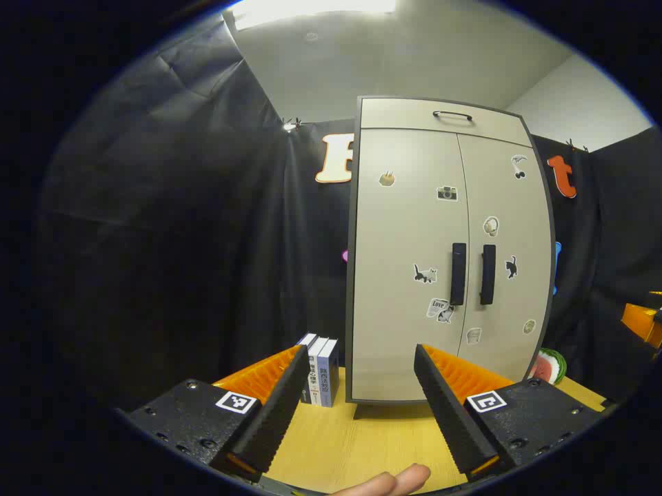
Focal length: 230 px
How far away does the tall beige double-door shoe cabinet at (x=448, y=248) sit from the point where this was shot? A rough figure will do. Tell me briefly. 0.43 m from the camera.
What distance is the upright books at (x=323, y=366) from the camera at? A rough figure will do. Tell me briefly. Close to 0.54 m.
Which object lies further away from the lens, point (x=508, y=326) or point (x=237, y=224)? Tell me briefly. Point (x=237, y=224) lies farther out.
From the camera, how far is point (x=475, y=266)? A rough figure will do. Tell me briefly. Roughly 0.41 m from the viewpoint.
